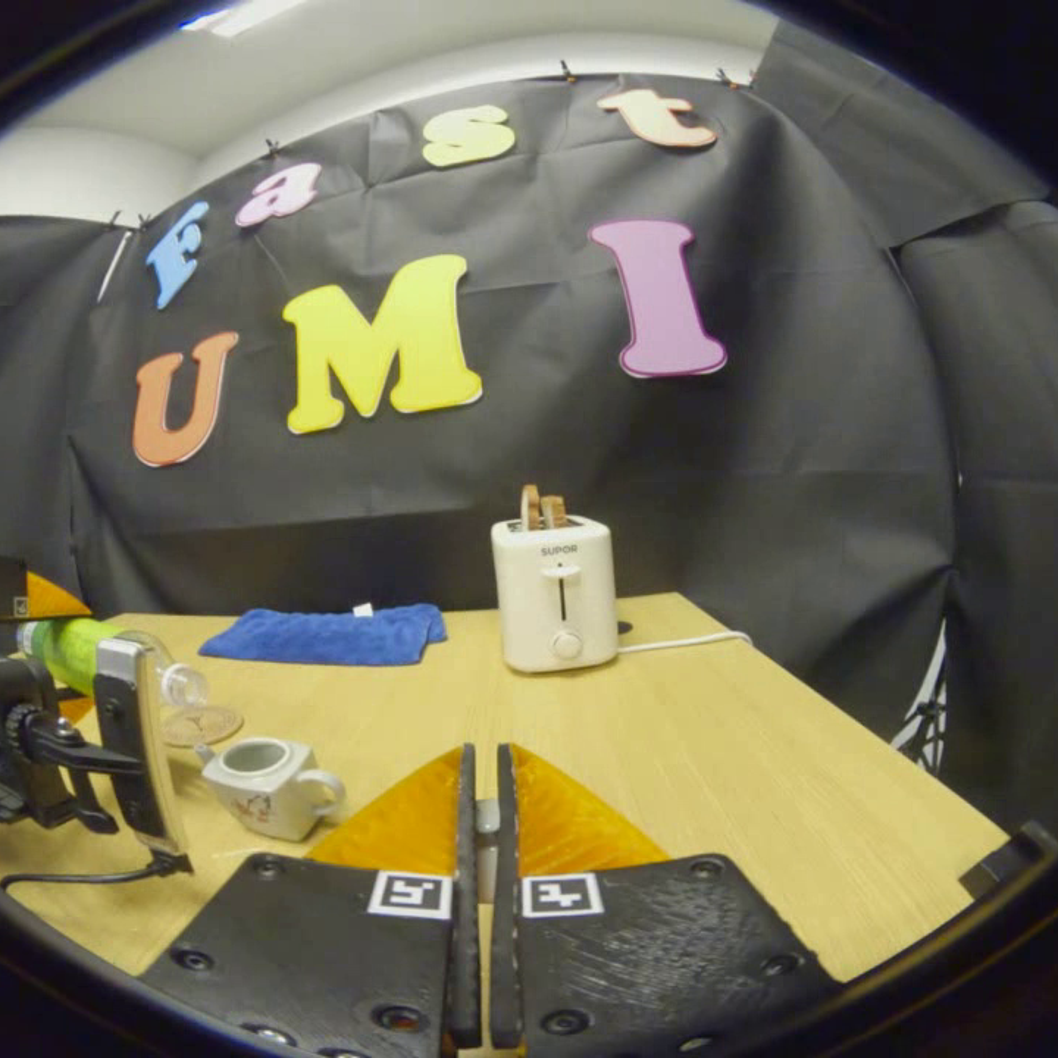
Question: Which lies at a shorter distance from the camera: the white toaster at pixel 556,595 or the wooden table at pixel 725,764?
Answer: The wooden table is in front.

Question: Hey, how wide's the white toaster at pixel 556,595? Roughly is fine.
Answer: Looks like 120 millimeters.

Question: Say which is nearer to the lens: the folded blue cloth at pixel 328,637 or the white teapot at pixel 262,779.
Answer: Pretty sure it's the white teapot.

